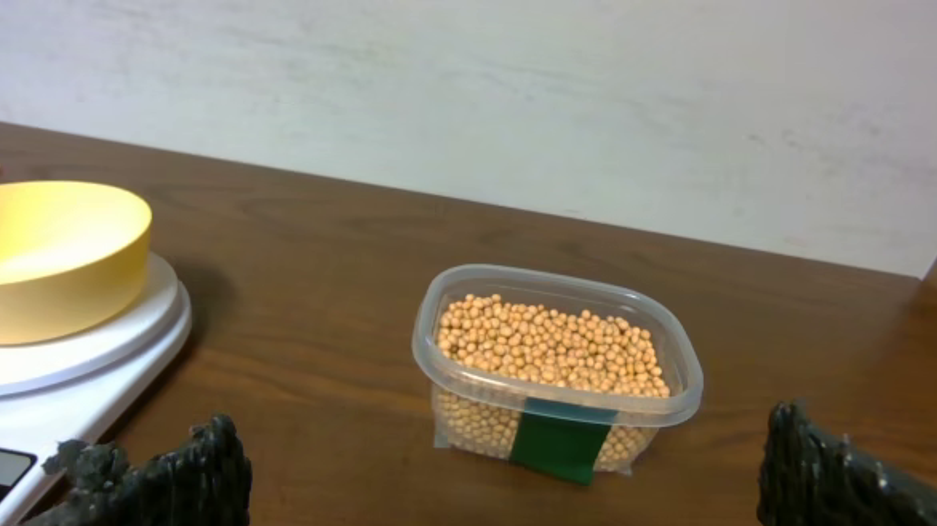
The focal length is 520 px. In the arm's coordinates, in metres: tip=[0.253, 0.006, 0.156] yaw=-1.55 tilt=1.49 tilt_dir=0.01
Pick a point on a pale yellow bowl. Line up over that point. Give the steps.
Pale yellow bowl: pixel (53, 255)
Going straight down, the gripper lands: below the image
Gap right in the image ≈ -0.260 m
Gap up in the image ≈ 0.213 m
Image right, in the arm's axes = (cos(yaw), sin(yaw)) = (cos(-1.55), sin(-1.55)) = (0.021, -1.000)
Image up, in the arm's axes = (-sin(yaw), cos(yaw)) = (1.000, 0.021)
Move = gap right × image right + gap up × image up = -0.260 × (0.021, -1.000) + 0.213 × (1.000, 0.021) = (0.208, 0.264) m
Target = tip + move = (0.253, 0.006) + (0.208, 0.264) = (0.461, 0.270) m
Length of the move = √(0.208² + 0.264²) = 0.336 m
Lined up before the move (within 0.02 m)? 0.336 ≥ 0.02, so no
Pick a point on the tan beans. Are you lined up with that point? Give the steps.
Tan beans: pixel (550, 347)
Going straight down, the gripper lands: below the image
Gap right in the image ≈ 0.048 m
Gap up in the image ≈ 0.188 m
Image right, in the arm's axes = (cos(yaw), sin(yaw)) = (cos(-1.55), sin(-1.55)) = (0.021, -1.000)
Image up, in the arm's axes = (-sin(yaw), cos(yaw)) = (1.000, 0.021)
Move = gap right × image right + gap up × image up = 0.048 × (0.021, -1.000) + 0.188 × (1.000, 0.021) = (0.189, -0.044) m
Target = tip + move = (0.253, 0.006) + (0.189, -0.044) = (0.442, -0.038) m
Length of the move = √(0.189² + (-0.044)²) = 0.194 m
Lined up (within 0.02 m)? 0.194 ≥ 0.02, so no
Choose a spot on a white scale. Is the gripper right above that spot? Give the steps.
White scale: pixel (75, 360)
Going straight down, the gripper lands: below the image
Gap right in the image ≈ -0.204 m
Gap up in the image ≈ 0.146 m
Image right, in the arm's axes = (cos(yaw), sin(yaw)) = (cos(-1.55), sin(-1.55)) = (0.021, -1.000)
Image up, in the arm's axes = (-sin(yaw), cos(yaw)) = (1.000, 0.021)
Move = gap right × image right + gap up × image up = -0.204 × (0.021, -1.000) + 0.146 × (1.000, 0.021) = (0.142, 0.207) m
Target = tip + move = (0.253, 0.006) + (0.142, 0.207) = (0.395, 0.213) m
Length of the move = √(0.142² + 0.207²) = 0.251 m
Lined up (within 0.02 m)? 0.251 ≥ 0.02, so no
